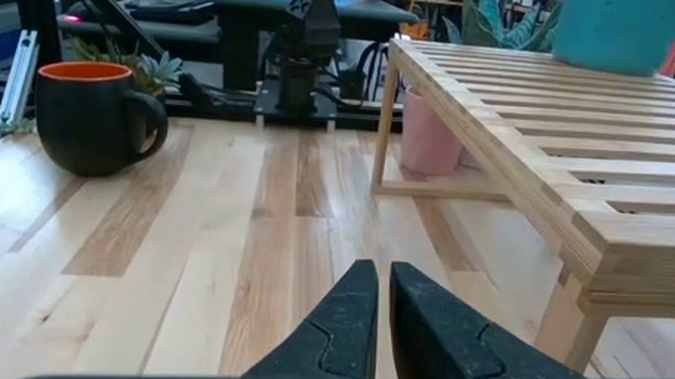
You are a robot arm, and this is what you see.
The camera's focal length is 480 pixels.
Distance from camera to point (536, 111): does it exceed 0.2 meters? yes
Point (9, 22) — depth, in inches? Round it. 107 inches
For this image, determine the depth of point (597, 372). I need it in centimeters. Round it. 33 centimeters
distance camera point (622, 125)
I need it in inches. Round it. 11 inches
